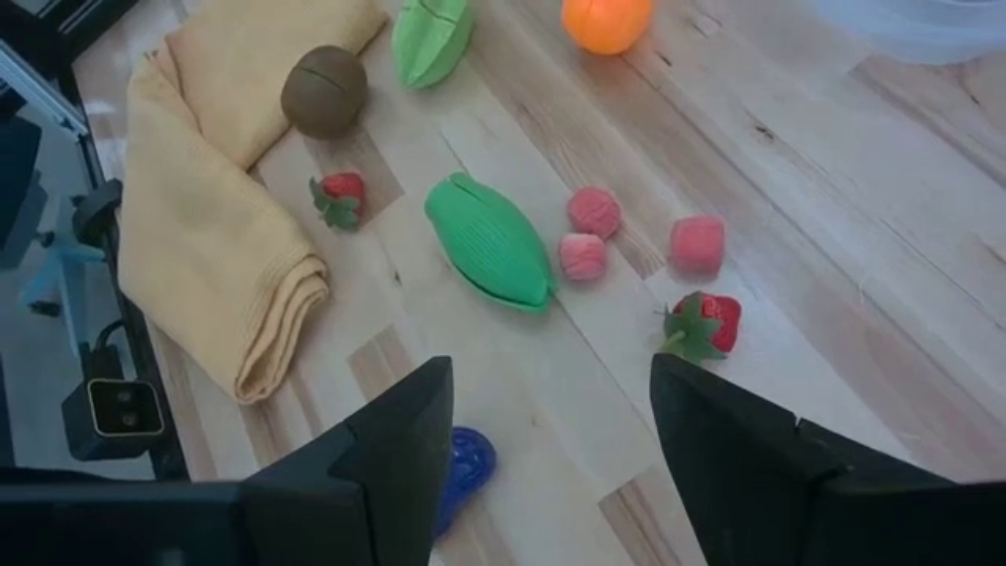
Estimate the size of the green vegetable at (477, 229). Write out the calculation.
Real span ≈ 9.0 cm
Edges: (435, 187), (548, 300)
Span in pixels = sqrt((548 - 435)^2 + (300 - 187)^2) = 160 px
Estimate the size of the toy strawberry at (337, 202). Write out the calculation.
Real span ≈ 3.3 cm
Edges: (337, 175), (337, 225)
Span in pixels = 225 - 175 = 50 px
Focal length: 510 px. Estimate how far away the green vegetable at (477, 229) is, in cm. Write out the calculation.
Distance from the camera = focal length * real span / span in pixels = 510 * 9.0 / 160 = 28.7 cm
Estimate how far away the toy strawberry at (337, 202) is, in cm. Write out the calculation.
Distance from the camera = focal length * real span / span in pixels = 510 * 3.3 / 50 = 33.7 cm
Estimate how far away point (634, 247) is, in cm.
28.7
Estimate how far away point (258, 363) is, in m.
0.328
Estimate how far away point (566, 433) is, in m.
0.272
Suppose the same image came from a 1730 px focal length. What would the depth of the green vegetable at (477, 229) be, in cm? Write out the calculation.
Distance from the camera = focal length * real span / span in pixels = 1730 * 9.0 / 160 = 97.3 cm
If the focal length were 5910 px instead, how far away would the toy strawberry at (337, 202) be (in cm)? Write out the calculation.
Distance from the camera = focal length * real span / span in pixels = 5910 * 3.3 / 50 = 390.1 cm
